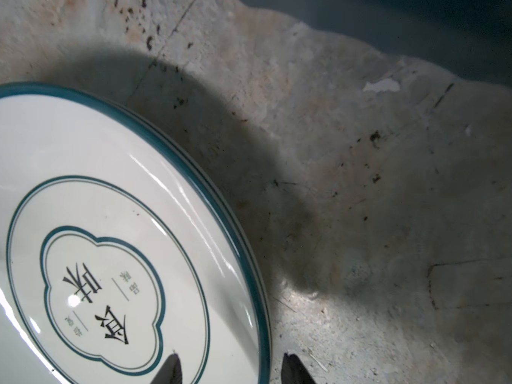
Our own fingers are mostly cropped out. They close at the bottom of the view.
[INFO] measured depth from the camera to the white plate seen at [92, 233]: 5.1 in
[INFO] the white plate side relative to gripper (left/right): left
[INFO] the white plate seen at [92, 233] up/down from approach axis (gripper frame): 1.0 in up
